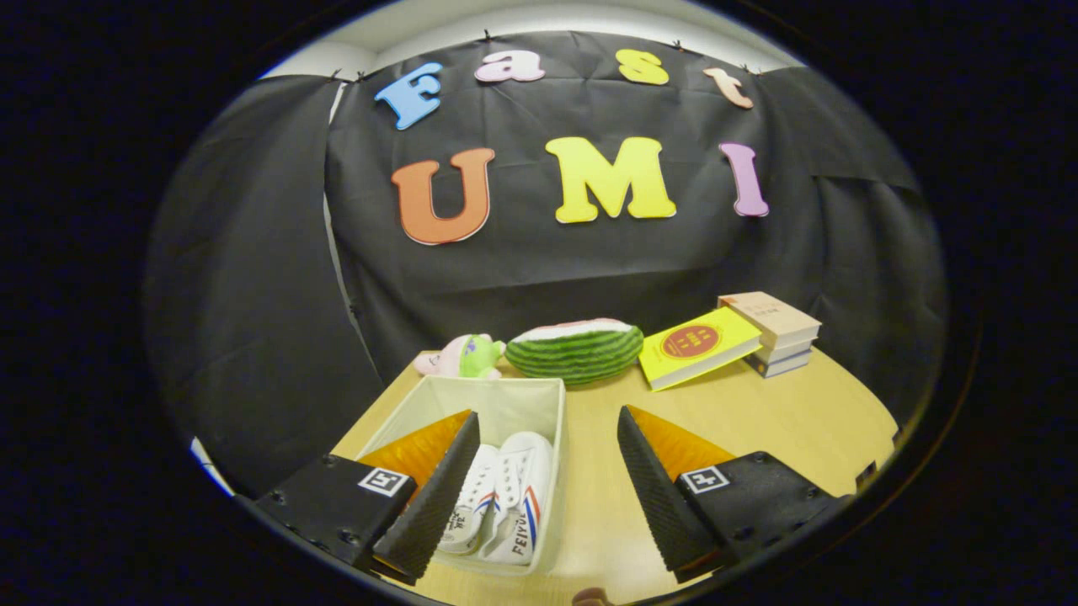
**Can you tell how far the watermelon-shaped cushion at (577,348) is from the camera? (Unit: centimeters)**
51.5 cm

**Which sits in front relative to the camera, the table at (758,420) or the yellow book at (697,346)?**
the table

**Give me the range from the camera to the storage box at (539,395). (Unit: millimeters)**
331 mm

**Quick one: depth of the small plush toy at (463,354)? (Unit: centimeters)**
54.4 cm

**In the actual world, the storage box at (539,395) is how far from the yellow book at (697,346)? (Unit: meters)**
0.393 m

